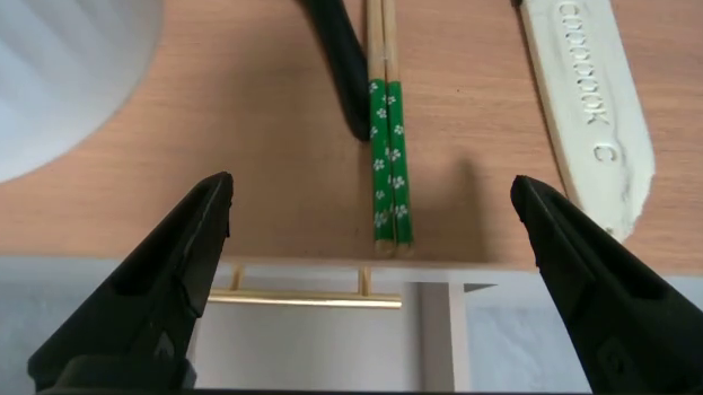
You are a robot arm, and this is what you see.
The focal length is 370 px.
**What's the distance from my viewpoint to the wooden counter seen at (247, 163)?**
18.2 centimeters

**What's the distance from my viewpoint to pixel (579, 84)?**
20.2 centimeters

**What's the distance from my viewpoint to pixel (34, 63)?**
13.1 centimeters

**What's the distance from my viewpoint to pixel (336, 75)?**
19.4 centimeters

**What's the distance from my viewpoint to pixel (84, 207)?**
16.9 centimeters

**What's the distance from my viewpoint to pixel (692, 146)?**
21.1 centimeters

